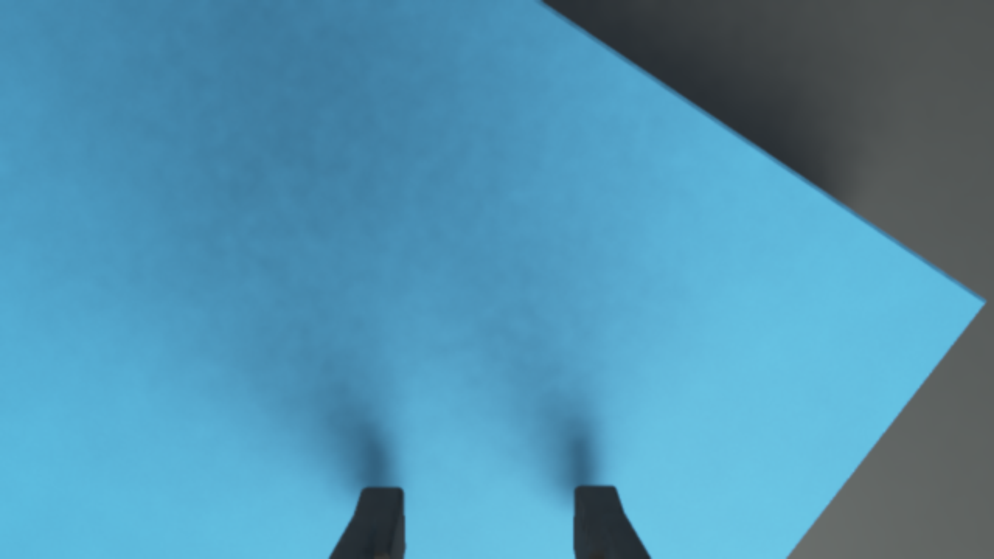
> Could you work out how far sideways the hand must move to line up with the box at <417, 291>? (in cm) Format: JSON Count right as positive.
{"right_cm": -1.4}
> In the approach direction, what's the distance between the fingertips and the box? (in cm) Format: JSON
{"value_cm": 0.7}
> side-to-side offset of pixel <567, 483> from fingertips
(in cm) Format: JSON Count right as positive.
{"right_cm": 1.6}
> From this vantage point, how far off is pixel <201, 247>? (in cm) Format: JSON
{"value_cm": 15.1}
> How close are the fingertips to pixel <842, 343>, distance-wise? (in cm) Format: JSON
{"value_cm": 7.8}
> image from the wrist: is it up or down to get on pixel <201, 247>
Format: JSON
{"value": "up"}
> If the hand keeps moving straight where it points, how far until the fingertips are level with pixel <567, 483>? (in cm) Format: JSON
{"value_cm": 0.9}
